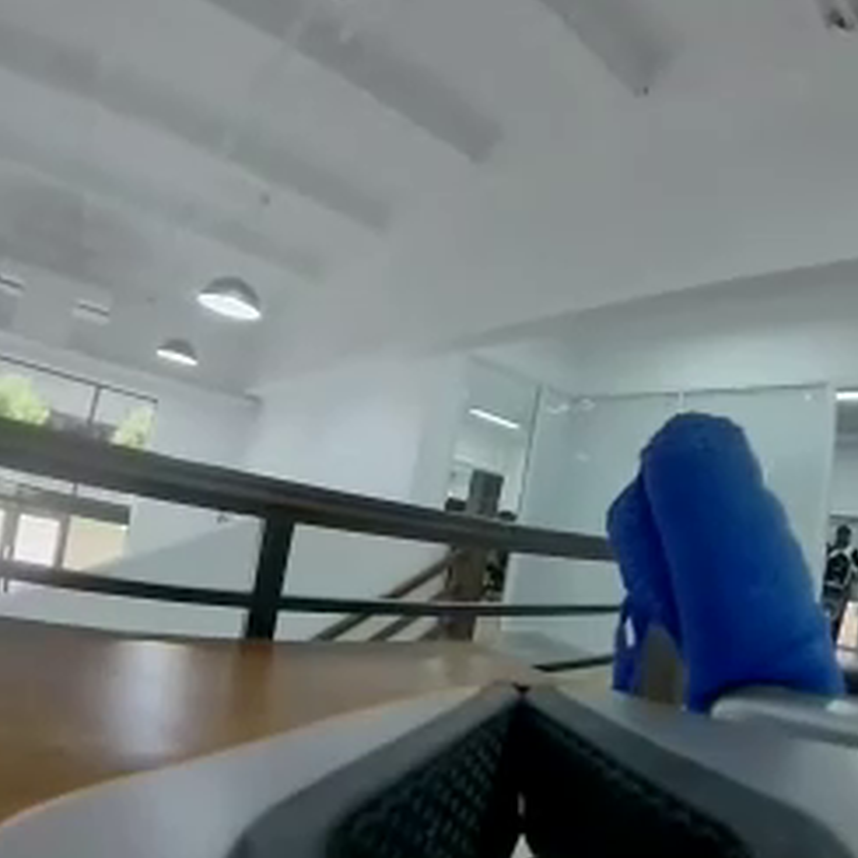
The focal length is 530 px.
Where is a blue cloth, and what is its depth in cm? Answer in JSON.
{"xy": [716, 576], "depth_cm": 12.7}
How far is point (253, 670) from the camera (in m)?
0.71
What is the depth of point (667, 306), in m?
2.43
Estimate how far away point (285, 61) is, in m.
2.90
